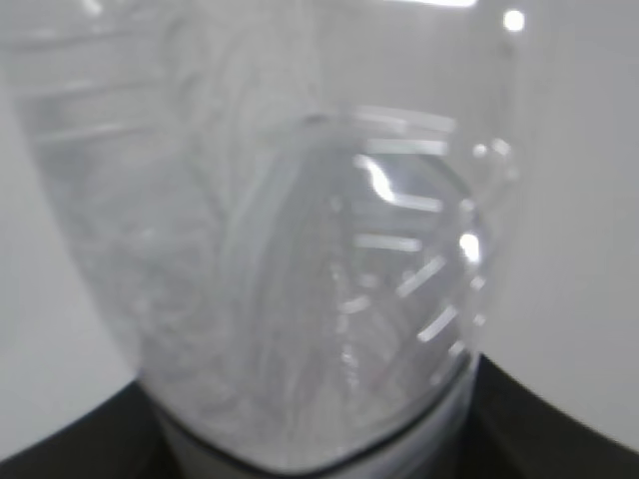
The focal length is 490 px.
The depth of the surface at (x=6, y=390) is 29.7 centimetres.
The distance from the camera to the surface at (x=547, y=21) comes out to 37.9 centimetres.
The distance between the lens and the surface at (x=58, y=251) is 35.0 centimetres.
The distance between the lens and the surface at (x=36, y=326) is 32.5 centimetres.
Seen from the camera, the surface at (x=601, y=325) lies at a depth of 27.5 centimetres.
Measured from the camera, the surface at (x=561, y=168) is 32.3 centimetres away.
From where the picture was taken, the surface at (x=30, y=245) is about 32.5 centimetres away.
